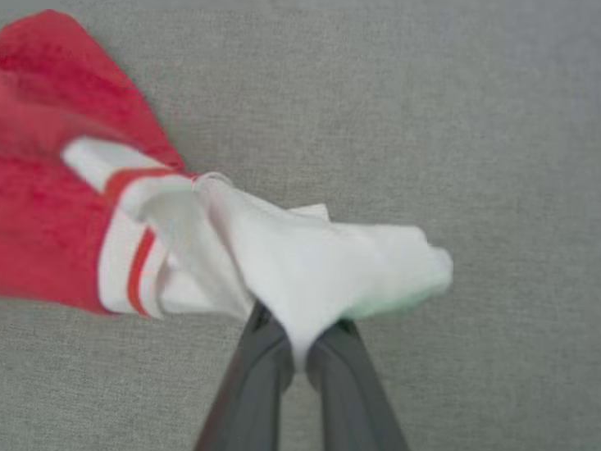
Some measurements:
From the camera's viewpoint, the closer of the spot at pixel (562, 433) and the spot at pixel (431, 120) is the spot at pixel (562, 433).
From the camera's viewpoint, the closer of the spot at pixel (359, 107) and the spot at pixel (473, 274) is the spot at pixel (473, 274).
From the camera's viewpoint, the closer of the spot at pixel (536, 157) and the spot at pixel (171, 401) is the spot at pixel (171, 401).
Measured from the camera, the spot at pixel (331, 70) is 0.256m away.
